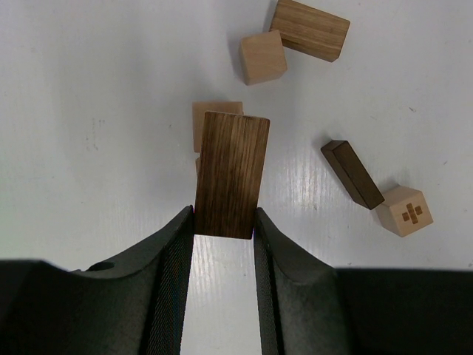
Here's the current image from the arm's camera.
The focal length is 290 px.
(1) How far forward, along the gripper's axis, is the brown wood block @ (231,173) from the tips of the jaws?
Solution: 0.6 cm
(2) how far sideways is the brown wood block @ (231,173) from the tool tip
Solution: 0.4 cm right
